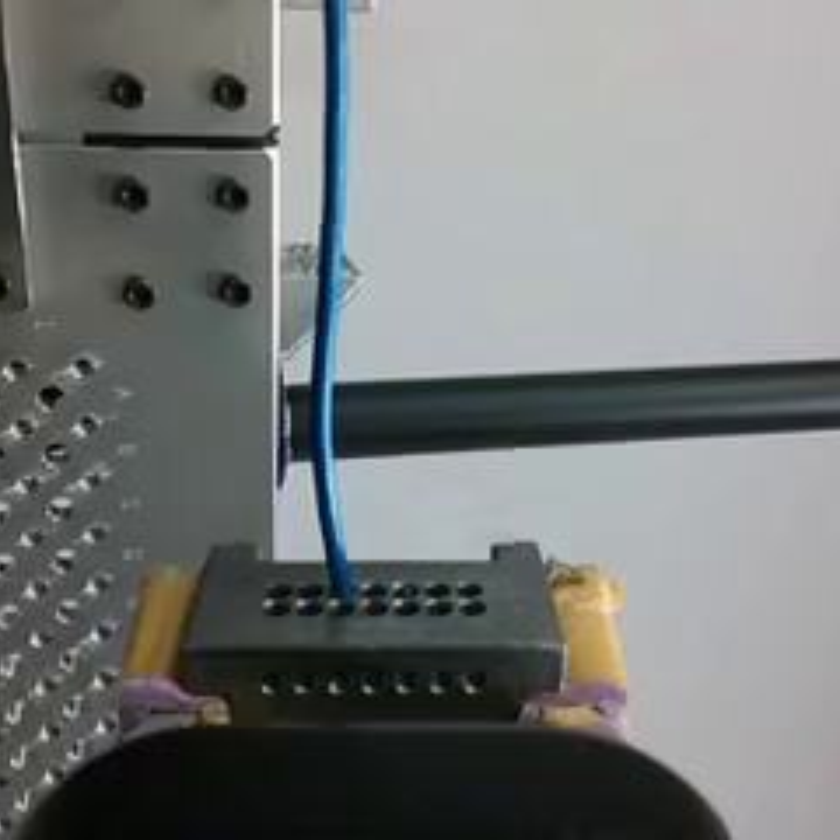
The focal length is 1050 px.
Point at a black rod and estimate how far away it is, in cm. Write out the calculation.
Position in the image: (558, 411)
Opposite edges: (717, 369), (720, 435)
Span in the image = √((720 − 717)² + (435 − 369)²) = 66 px
True span ≈ 2.7 cm
Depth = focal length × true span / span in the image = 1050 × 2.7 / 66 = 43.0 cm
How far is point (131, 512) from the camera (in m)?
0.360
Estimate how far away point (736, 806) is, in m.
1.348
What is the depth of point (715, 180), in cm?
94.0
